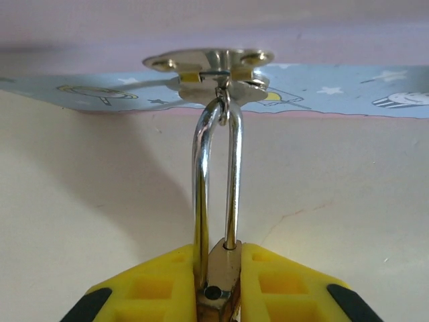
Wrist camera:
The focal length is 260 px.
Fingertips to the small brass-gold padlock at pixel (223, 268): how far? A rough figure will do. 1 centimeter
